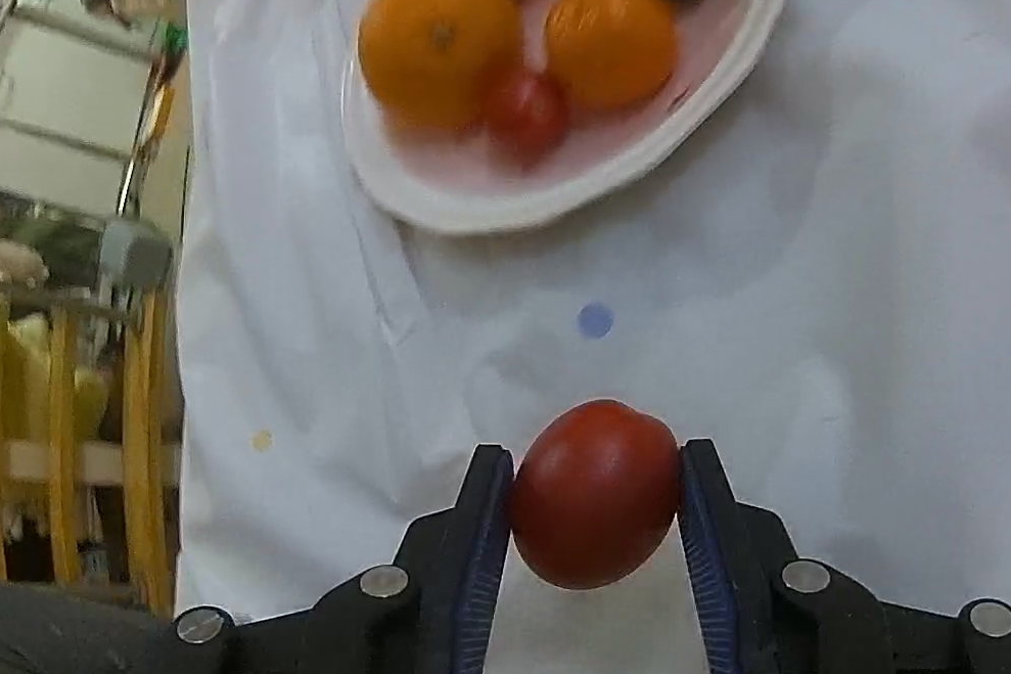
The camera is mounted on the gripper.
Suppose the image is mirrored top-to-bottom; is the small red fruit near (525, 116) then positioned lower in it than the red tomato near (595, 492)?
yes

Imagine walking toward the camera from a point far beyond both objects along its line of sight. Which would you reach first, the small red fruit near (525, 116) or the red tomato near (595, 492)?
the small red fruit

